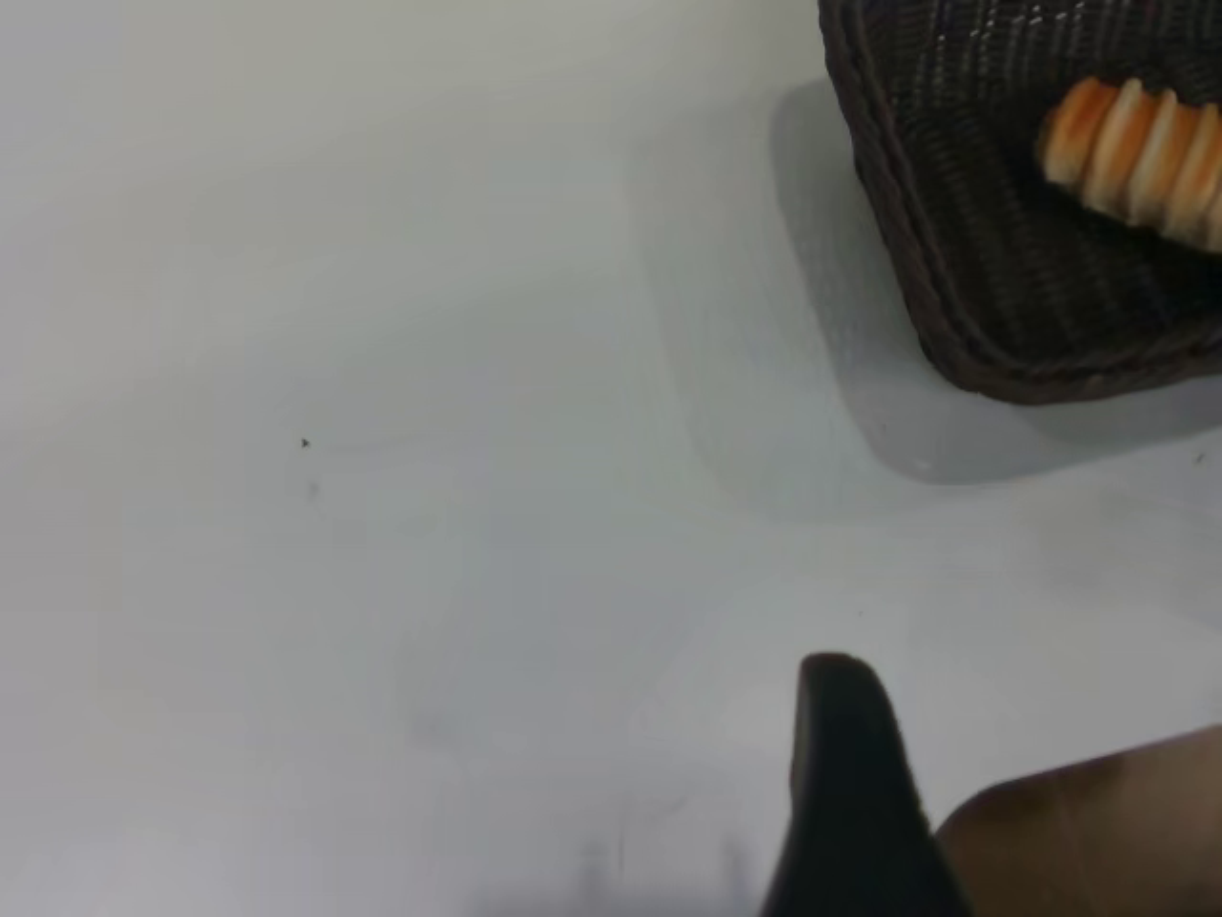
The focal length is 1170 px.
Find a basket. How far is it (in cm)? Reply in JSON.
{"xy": [1041, 300], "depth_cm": 49.9}
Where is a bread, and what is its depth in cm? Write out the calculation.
Position in the image: (1131, 151)
Opposite edges: (1122, 218), (1165, 90)
Size in pixels = √((1165 - 1122)² + (218 - 90)²) = 135 px
Actual size ≈ 5.1 cm
Distance from the camera = focal length × actual size / size in pixels = 1170 × 5.1 / 135 = 44.2 cm
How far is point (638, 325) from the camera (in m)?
0.514
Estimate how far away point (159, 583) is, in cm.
48.5
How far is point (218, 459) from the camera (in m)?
0.501
